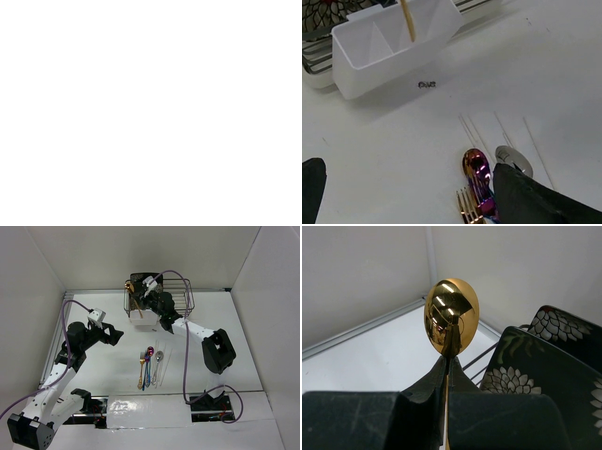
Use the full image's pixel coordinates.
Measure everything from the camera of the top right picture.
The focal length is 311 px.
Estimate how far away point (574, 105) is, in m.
0.515
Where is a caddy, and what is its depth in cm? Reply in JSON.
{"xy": [365, 68], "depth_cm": 31.2}
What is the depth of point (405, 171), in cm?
40.9
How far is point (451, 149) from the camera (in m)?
0.436
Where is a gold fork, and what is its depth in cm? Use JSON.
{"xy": [471, 210], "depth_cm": 39.8}
